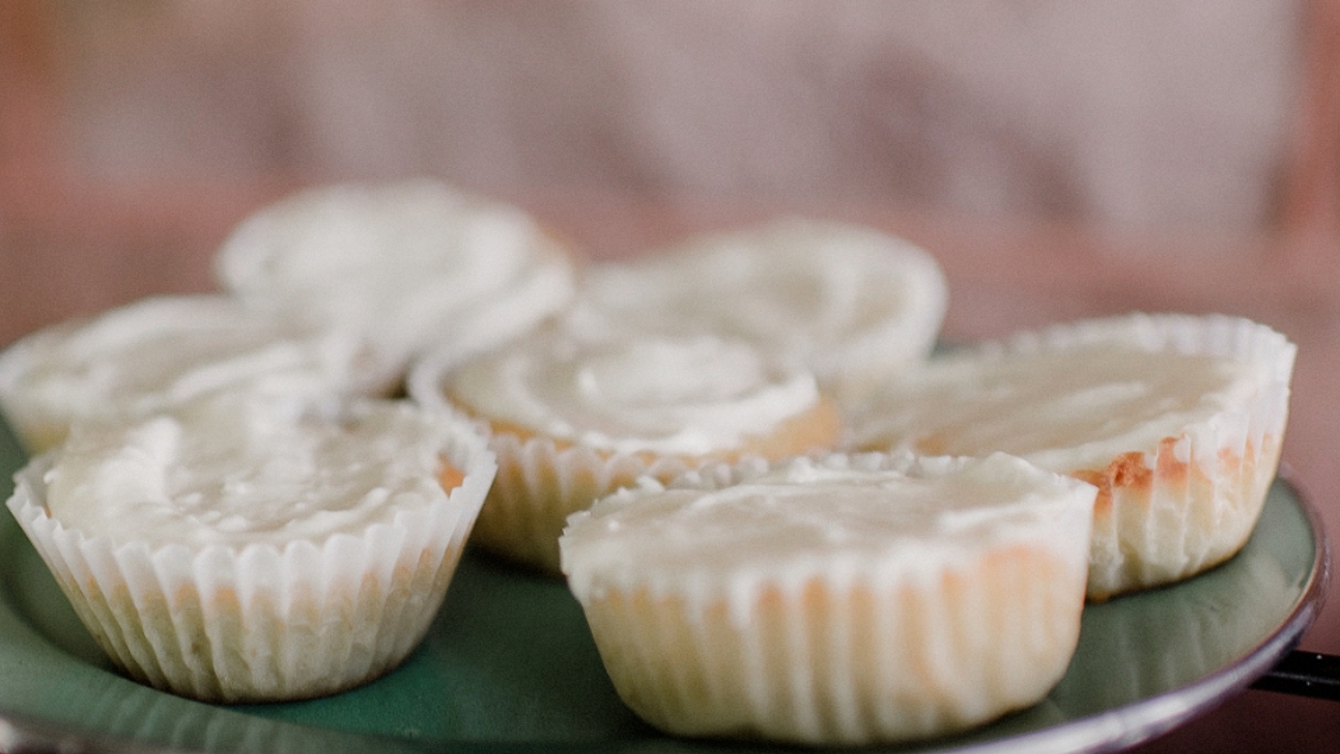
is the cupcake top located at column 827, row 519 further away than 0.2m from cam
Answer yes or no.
Yes.
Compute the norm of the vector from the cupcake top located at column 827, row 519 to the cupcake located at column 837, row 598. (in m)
0.016
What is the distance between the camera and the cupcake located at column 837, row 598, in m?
0.248
